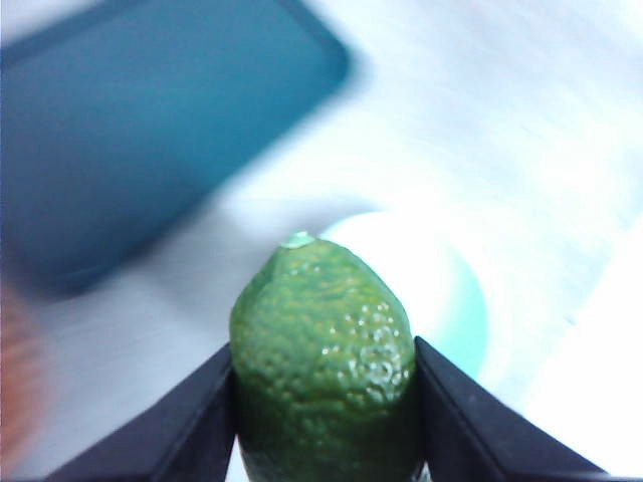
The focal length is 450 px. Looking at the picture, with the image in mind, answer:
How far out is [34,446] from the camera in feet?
0.77

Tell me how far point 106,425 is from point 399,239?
0.694 ft

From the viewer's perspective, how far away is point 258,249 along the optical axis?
29.5cm

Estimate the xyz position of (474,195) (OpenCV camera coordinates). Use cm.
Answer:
(11.2, -3.6, 35.2)

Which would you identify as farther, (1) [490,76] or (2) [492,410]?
(1) [490,76]

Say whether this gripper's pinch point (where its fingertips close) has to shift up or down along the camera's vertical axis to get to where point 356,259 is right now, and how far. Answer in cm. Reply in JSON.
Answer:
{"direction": "up", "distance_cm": 2.5}

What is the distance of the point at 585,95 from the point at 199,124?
339 mm

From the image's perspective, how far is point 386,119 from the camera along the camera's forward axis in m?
0.35

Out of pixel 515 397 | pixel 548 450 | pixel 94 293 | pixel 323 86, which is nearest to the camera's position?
pixel 548 450

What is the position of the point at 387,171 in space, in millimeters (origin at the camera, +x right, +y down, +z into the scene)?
(43, -52, 337)

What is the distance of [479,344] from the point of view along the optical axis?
1.040 feet

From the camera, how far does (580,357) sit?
0.33 m

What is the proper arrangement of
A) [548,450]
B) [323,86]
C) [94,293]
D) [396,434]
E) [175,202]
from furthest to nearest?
1. [323,86]
2. [175,202]
3. [94,293]
4. [396,434]
5. [548,450]

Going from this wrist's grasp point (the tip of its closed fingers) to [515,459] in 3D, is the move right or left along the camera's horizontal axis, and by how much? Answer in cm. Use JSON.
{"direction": "right", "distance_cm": 2.7}

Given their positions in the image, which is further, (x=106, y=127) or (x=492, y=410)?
(x=106, y=127)

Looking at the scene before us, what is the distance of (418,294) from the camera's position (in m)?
0.32

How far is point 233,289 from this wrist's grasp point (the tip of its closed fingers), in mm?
172

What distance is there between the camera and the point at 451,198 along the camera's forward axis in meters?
0.34

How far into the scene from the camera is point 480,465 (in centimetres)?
7.5

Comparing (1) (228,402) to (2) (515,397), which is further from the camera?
(2) (515,397)

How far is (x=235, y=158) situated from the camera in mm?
308

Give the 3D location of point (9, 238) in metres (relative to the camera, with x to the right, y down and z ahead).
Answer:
(-0.180, -0.002, 0.257)

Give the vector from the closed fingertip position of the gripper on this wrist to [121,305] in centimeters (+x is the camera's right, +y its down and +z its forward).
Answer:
(-12.1, 0.7, 14.1)

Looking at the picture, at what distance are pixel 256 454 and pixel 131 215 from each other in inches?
8.61

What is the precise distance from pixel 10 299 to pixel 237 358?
0.21m

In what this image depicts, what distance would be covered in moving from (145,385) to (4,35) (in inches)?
9.43
